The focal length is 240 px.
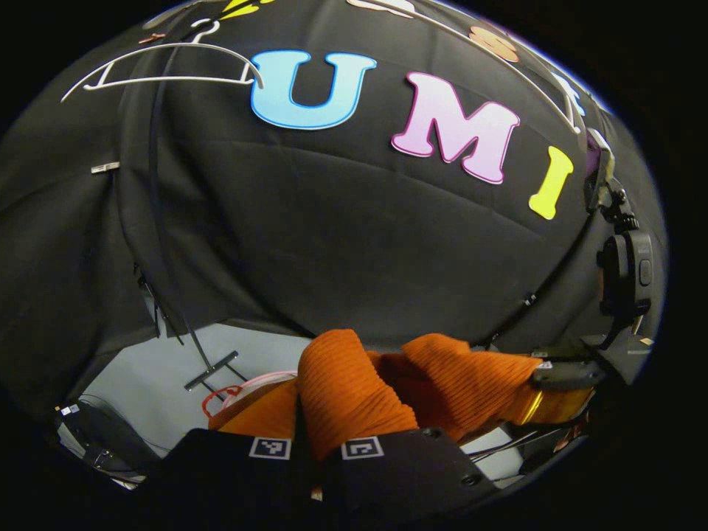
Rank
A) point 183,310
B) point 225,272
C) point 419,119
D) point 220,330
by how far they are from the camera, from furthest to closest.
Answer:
point 220,330 > point 225,272 > point 183,310 > point 419,119

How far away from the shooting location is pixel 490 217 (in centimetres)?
59.2

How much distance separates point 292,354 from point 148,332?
2.432ft

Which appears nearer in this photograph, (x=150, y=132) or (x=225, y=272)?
(x=150, y=132)

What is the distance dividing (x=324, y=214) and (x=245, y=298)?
0.553 meters

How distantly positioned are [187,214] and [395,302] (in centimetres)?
84.0

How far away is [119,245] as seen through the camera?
20.73 inches

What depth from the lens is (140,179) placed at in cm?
48.1

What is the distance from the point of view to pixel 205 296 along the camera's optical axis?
2.872 ft

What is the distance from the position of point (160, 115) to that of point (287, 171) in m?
0.519

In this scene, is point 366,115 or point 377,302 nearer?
point 366,115

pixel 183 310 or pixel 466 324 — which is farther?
pixel 466 324

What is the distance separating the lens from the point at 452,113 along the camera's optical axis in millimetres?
439

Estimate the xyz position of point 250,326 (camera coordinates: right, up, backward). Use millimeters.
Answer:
(-497, -341, -1035)

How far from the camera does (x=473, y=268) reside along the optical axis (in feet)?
2.362

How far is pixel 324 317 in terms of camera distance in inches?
38.17

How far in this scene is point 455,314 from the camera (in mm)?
876

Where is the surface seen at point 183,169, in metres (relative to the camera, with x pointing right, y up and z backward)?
(-0.524, 0.356, -0.546)

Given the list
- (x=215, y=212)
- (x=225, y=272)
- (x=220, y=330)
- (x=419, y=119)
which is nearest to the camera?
(x=419, y=119)

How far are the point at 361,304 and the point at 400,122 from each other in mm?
717

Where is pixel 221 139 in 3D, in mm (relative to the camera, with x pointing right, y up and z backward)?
(-352, 410, -497)

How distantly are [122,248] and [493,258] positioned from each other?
1.297 meters

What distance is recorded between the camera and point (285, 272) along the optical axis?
811 mm
